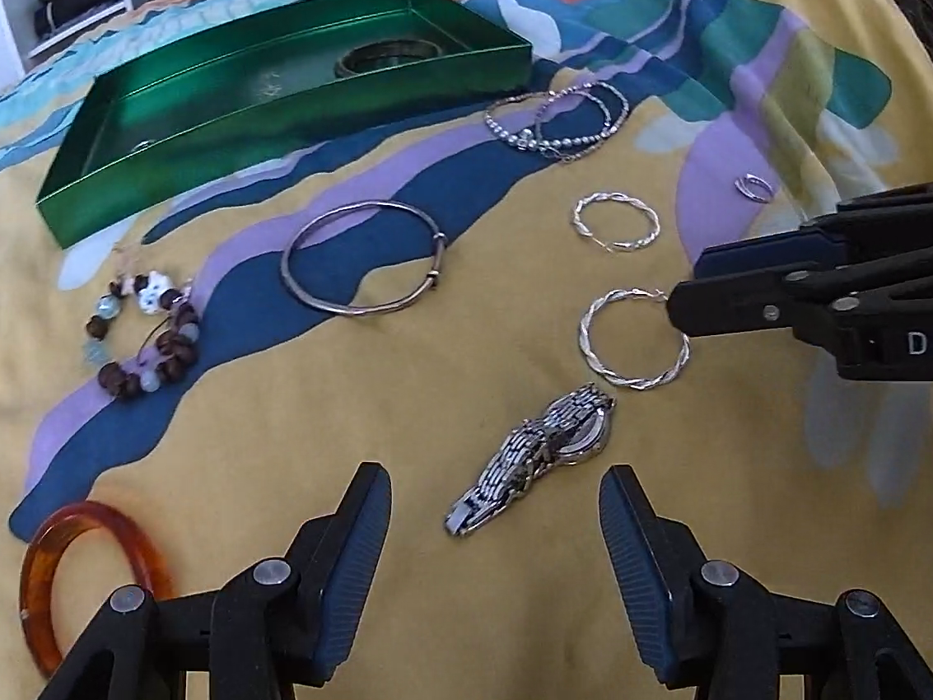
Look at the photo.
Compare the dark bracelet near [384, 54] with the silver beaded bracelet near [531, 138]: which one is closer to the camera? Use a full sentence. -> Between the dark bracelet near [384, 54] and the silver beaded bracelet near [531, 138], the lens is nearest to the silver beaded bracelet.
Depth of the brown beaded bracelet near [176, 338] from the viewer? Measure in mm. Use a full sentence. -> Seen from the camera, the brown beaded bracelet near [176, 338] lies at a depth of 164 millimeters.
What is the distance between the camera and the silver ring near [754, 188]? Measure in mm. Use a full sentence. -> The silver ring near [754, 188] has a depth from the camera of 227 millimeters.
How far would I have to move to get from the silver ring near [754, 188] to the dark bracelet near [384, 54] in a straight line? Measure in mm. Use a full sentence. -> In the real scene, the silver ring near [754, 188] and the dark bracelet near [384, 54] are separated by 264 millimeters, point to point.
